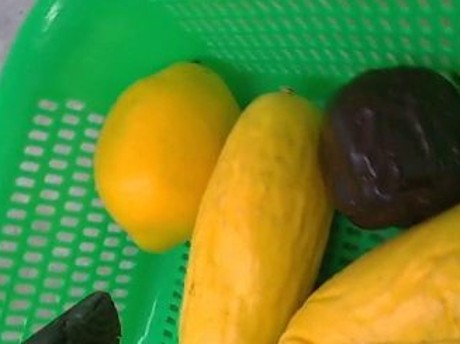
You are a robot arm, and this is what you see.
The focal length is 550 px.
Would rotating the camera to the left push the dark brown fruit located at <403, 145> further from the centre of view?
Yes
If a conveyor moved the round yellow fruit located at <162, 150> sideways until it reached the gripper, would it carry the round yellow fruit located at <162, 150> left or right in the camera image?
Right
A mislabeled point sits on the long yellow fruit located at <255, 246> although it was supposed to mark the dark brown fruit located at <403, 145>. Is the mistake an offset to the left or right?
Left
For a loop over y counting up from 0 in top-left-origin pixel coordinates, which is reached first, the dark brown fruit located at <403, 145> or the long yellow fruit located at <255, 246>?
The dark brown fruit
Listing the long yellow fruit located at <255, 246> and the round yellow fruit located at <162, 150> by position from left to right, someone accidentally reversed the order. Which ended up first, the round yellow fruit located at <162, 150> or the long yellow fruit located at <255, 246>?
The long yellow fruit
